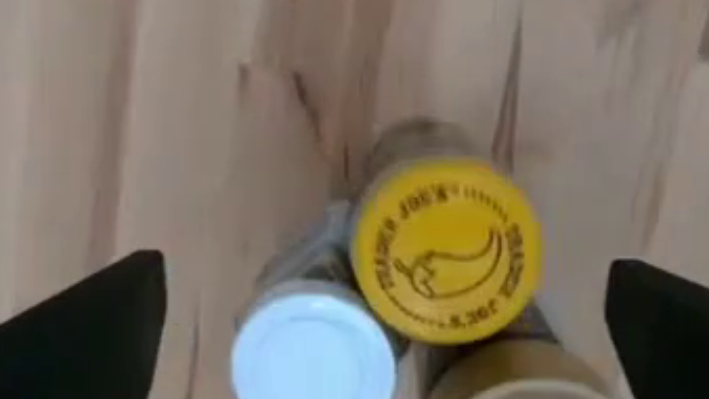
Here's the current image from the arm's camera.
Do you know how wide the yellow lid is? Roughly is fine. about 0.05 m
